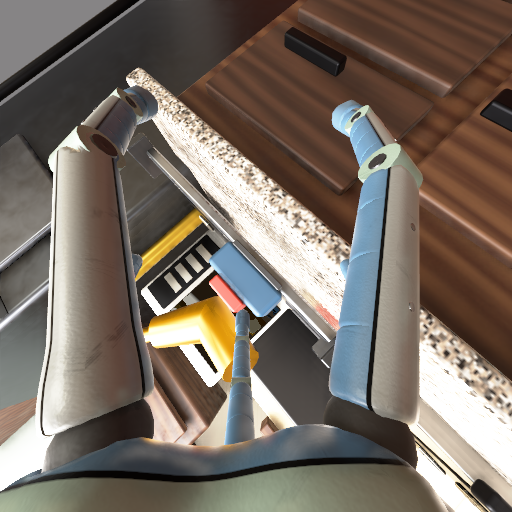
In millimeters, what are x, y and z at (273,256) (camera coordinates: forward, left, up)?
(555, -47, -1)

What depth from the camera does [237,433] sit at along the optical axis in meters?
0.099

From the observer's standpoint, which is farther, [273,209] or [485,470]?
[485,470]

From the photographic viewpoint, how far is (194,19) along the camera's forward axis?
73.1 centimetres

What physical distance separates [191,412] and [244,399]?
1059 millimetres

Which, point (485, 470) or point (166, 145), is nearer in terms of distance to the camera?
point (485, 470)

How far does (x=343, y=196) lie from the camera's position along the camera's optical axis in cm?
33.6

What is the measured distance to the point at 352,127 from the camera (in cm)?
9.6

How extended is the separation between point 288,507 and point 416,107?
49.0cm

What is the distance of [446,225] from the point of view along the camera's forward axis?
0.306 metres

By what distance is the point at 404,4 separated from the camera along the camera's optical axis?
15.80 inches

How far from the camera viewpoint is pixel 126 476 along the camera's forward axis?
0.083 ft

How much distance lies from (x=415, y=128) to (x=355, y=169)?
0.144 meters

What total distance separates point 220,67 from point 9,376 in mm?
1081

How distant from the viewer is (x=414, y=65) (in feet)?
1.188

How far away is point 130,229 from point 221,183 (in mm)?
343

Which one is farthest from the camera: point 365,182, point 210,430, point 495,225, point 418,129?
point 210,430

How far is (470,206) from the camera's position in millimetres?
289

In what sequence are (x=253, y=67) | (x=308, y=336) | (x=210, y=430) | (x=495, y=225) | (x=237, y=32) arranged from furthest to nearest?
(x=210, y=430)
(x=237, y=32)
(x=308, y=336)
(x=253, y=67)
(x=495, y=225)

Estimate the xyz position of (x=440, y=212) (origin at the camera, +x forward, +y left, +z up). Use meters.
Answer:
(0.301, -0.266, 0.063)

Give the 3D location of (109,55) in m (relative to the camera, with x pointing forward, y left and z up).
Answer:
(0.735, 0.516, 0.707)

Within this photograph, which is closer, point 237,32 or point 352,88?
point 352,88

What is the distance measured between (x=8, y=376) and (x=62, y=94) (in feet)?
3.091
